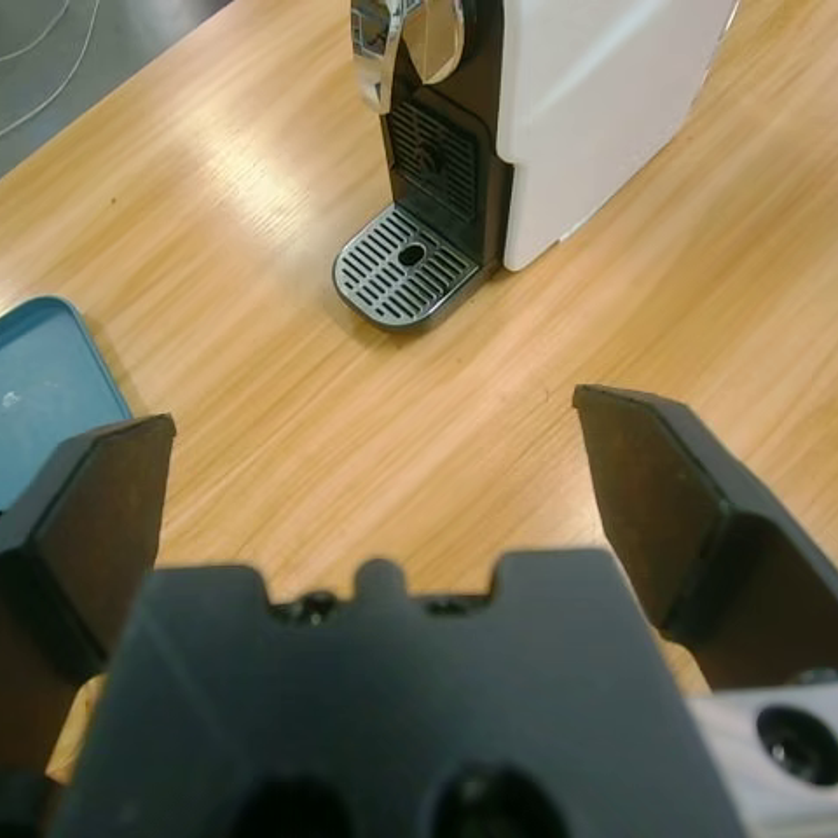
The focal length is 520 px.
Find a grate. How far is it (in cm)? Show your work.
Location: (397, 271)
Edges: (367, 316), (434, 231)
Size in pixels = sqrt((434 - 367)^2 + (316 - 231)^2) = 108 px
Actual size ≈ 7.5 cm
Distance = focal length * actual size / size in pixels = 520 * 7.5 / 108 = 36.1 cm
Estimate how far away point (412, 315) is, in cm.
33.3
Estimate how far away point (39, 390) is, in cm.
38.5
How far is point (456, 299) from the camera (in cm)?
33.7
